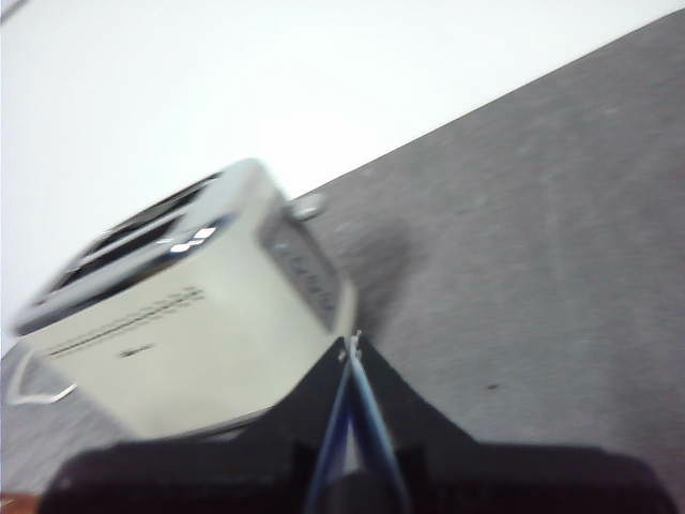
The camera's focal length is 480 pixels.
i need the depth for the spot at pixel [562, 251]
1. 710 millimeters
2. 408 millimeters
2. 408 millimeters

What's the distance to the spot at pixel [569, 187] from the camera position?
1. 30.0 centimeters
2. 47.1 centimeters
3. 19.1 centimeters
2. 47.1 centimeters

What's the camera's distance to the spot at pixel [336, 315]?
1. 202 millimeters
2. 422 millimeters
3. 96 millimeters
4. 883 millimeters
2. 422 millimeters

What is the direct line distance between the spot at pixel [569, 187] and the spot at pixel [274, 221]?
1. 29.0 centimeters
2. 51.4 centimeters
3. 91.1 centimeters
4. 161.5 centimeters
1. 29.0 centimeters

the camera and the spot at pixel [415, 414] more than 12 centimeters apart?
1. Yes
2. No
2. No

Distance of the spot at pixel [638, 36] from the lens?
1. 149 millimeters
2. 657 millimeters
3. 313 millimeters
2. 657 millimeters

